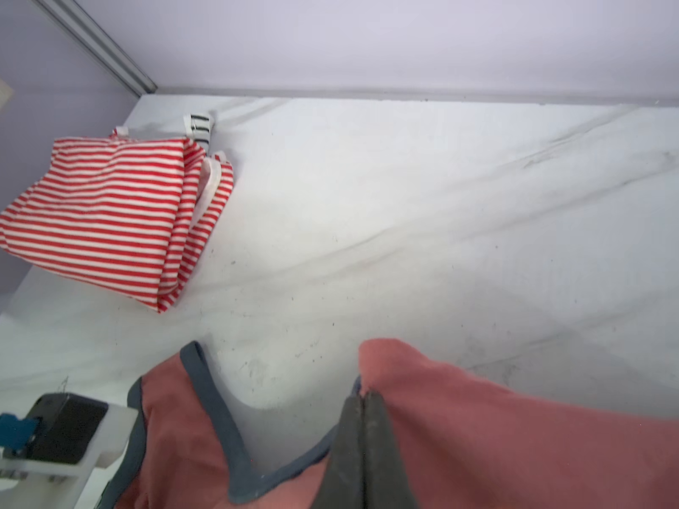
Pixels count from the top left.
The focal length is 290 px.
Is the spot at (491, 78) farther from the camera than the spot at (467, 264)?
yep
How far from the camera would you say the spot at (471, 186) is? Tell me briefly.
Looking through the camera, the spot at (471, 186) is about 10.4 inches away.
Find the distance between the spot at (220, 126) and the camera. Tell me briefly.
The spot at (220, 126) sits 16.4 inches from the camera.
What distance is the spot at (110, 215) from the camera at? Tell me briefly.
The camera sees the spot at (110, 215) at a depth of 12.8 inches.
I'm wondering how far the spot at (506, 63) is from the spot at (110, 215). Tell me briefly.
The spot at (110, 215) and the spot at (506, 63) are 17.5 inches apart.
